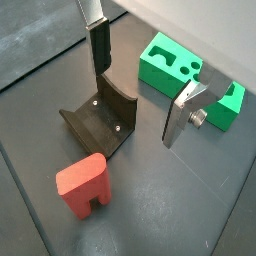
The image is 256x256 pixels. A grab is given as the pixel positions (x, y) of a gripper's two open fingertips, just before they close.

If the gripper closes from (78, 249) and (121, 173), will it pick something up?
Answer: No

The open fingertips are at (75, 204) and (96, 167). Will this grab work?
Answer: No

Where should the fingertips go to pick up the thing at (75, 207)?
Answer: [[55, 199], [115, 168]]

